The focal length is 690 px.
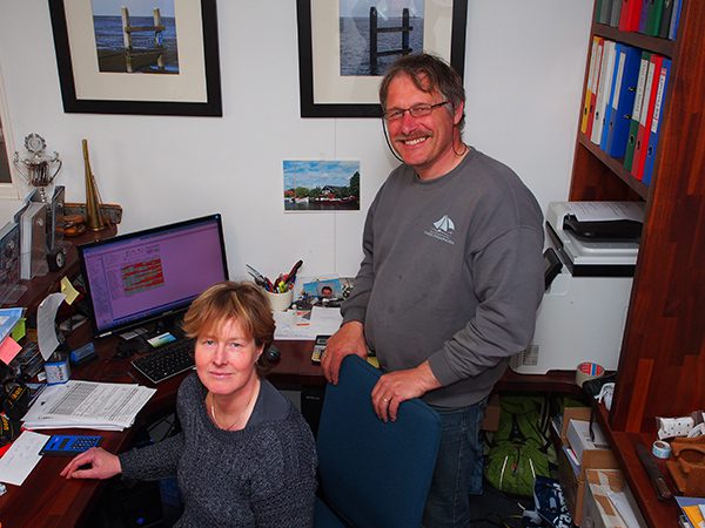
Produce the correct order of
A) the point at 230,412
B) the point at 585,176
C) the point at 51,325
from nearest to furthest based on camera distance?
the point at 230,412 < the point at 51,325 < the point at 585,176

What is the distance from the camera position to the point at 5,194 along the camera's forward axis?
2.77m

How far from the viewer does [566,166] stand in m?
2.66

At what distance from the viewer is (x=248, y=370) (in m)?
1.62

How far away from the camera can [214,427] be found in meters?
1.66

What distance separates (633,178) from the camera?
195cm

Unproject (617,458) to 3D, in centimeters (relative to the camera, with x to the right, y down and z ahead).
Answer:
(72, 53, 188)

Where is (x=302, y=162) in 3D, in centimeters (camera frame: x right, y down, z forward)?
(-19, -39, 268)

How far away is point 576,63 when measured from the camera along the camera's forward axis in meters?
2.51

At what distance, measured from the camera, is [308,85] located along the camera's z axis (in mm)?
2549

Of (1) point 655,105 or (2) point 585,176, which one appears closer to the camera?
(1) point 655,105

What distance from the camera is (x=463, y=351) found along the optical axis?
1.74 m

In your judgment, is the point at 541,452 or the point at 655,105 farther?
the point at 541,452

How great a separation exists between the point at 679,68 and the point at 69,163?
7.17 feet

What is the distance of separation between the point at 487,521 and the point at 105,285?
1666 millimetres

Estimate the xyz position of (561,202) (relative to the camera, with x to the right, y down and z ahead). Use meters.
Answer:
(0.78, -0.23, 2.57)

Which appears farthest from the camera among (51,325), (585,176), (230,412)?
(585,176)

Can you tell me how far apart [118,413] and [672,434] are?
1.56m

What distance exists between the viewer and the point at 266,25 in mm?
2504

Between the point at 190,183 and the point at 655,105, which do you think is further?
the point at 190,183

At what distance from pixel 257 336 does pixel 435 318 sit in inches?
19.1

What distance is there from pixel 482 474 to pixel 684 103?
1.75m

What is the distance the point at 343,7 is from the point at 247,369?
144 cm
